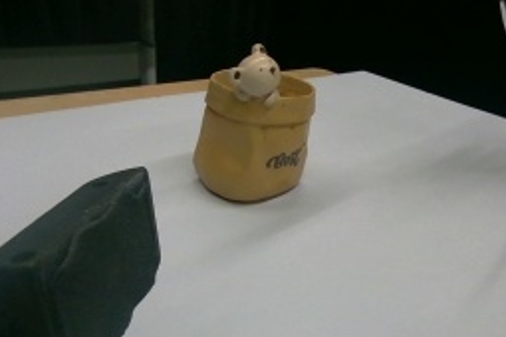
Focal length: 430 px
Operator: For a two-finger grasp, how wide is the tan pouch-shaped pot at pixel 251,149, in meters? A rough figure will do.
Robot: About 0.07 m
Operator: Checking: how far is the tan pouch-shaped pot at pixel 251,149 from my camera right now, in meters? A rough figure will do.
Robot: About 0.29 m
